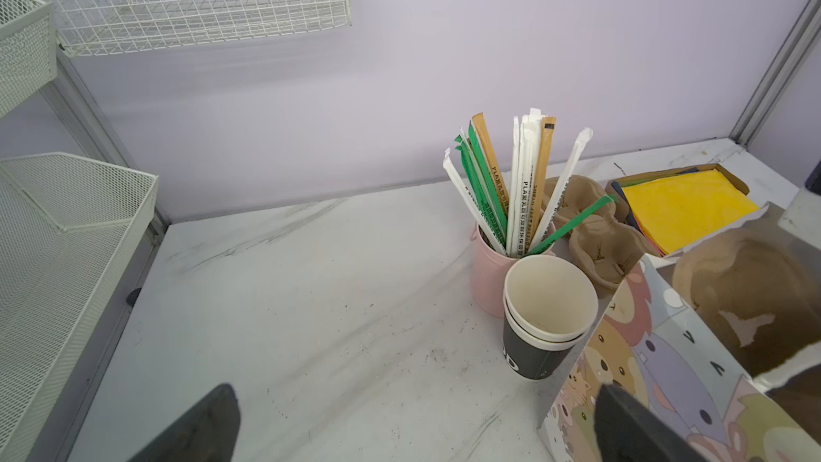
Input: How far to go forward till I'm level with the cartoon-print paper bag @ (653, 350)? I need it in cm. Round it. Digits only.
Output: 8
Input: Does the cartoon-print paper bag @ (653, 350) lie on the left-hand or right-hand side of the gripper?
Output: right
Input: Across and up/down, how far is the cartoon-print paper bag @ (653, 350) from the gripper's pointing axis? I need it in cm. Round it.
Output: right 13; down 7
